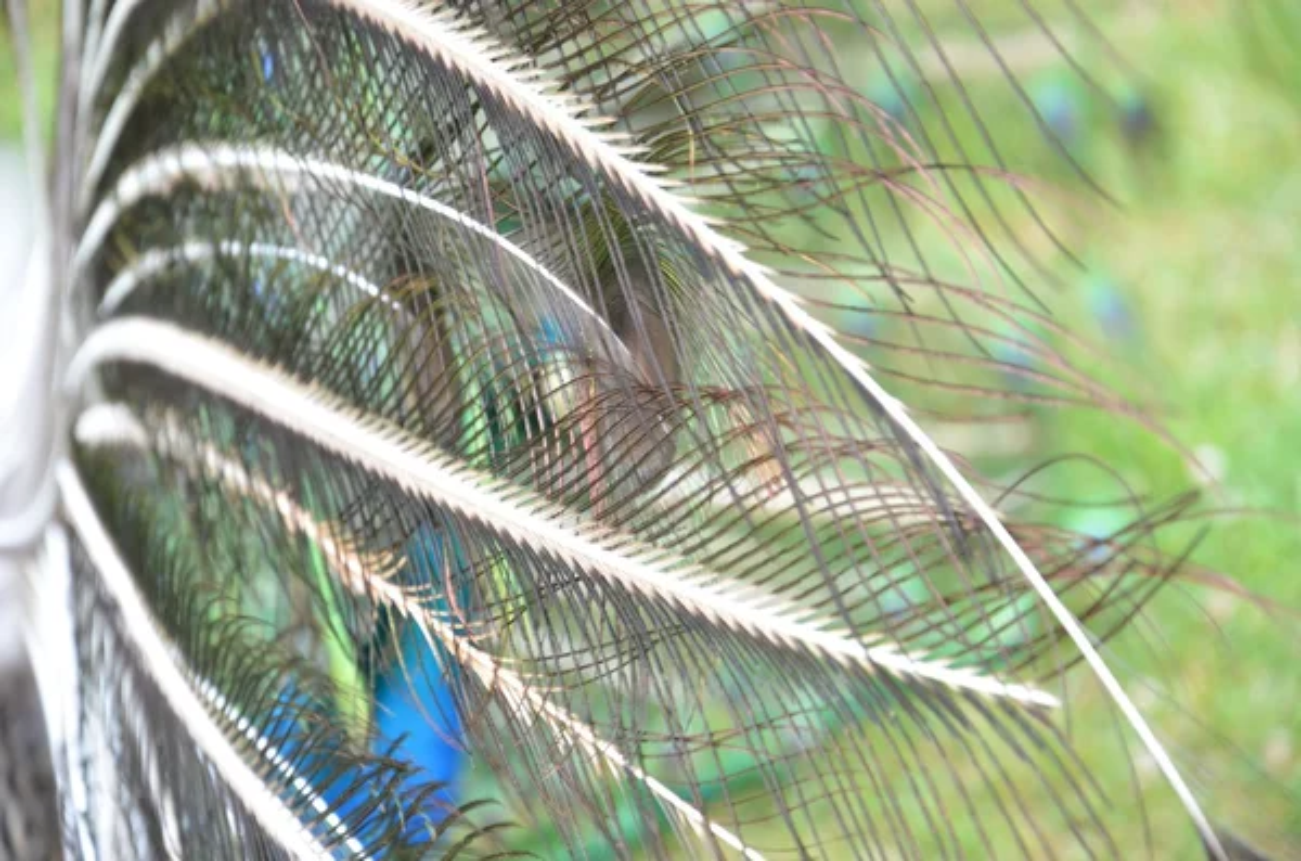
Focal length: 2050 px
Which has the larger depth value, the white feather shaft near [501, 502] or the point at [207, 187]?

The point at [207, 187]

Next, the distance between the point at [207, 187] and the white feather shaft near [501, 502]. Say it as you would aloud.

Eighteen centimetres

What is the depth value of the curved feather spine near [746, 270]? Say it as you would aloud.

Fifty-six centimetres

